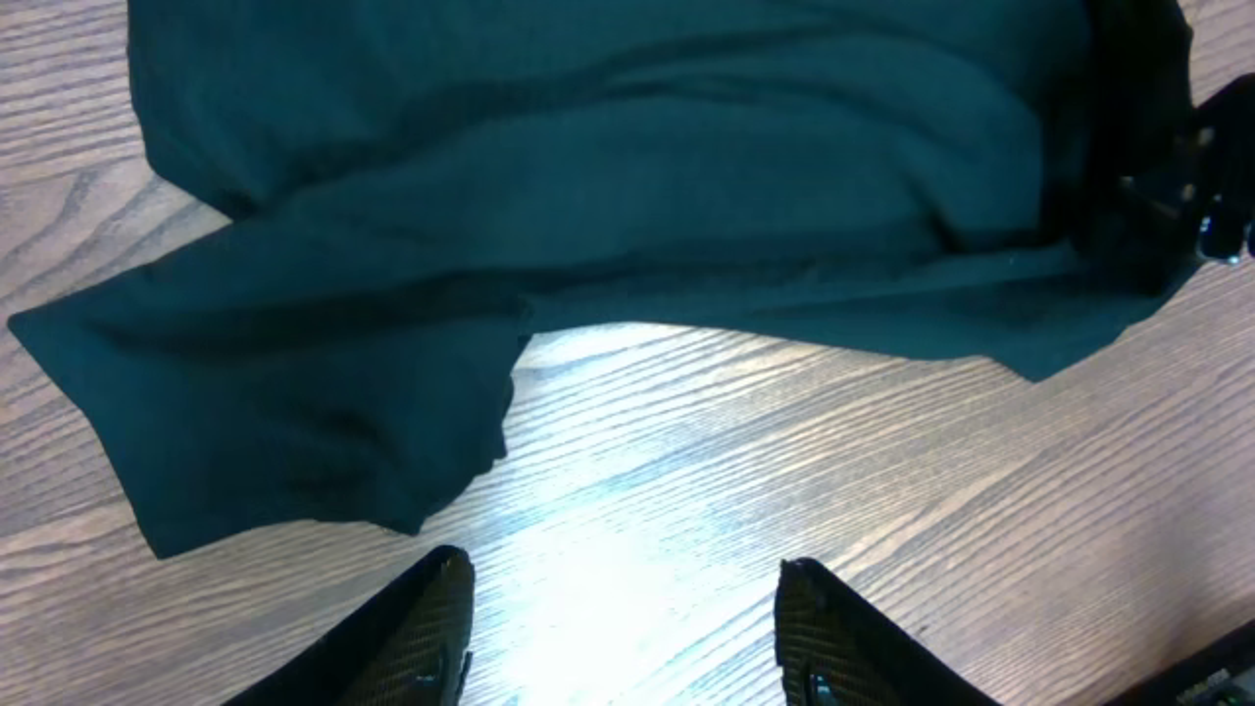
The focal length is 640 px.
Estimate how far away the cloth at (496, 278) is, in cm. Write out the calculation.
Actual span ≈ 47.9 cm
Endpoints: (112, 278), (1183, 278)
Span in the image = 1183 - 112 = 1071 px
Depth = focal length × actual span / span in the image = 640 × 47.9 / 1071 = 28.6 cm
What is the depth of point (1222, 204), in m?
0.239
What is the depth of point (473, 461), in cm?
28.9
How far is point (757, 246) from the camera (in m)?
0.307
